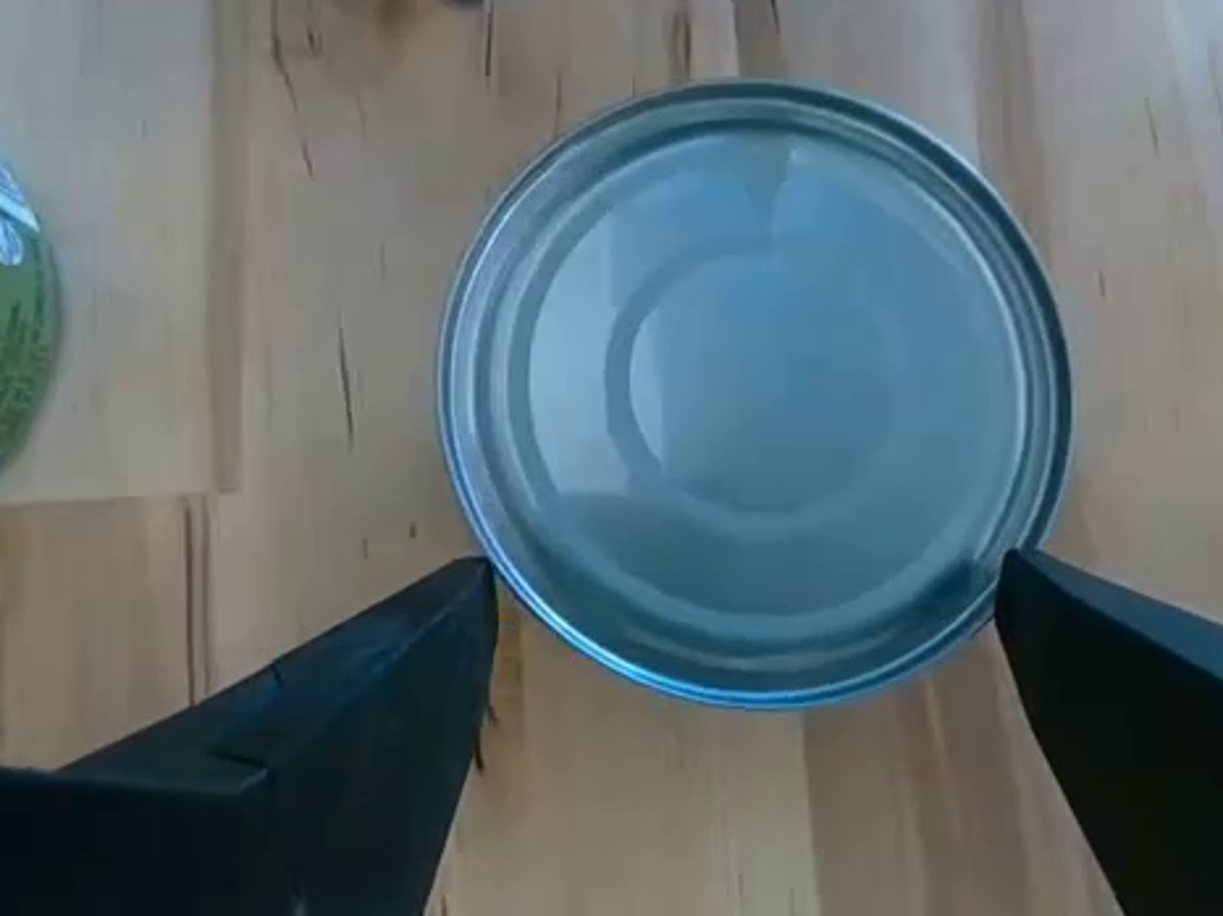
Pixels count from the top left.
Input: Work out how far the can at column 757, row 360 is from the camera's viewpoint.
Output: Its depth is about 11.7 centimeters.
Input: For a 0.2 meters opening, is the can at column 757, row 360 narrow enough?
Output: yes
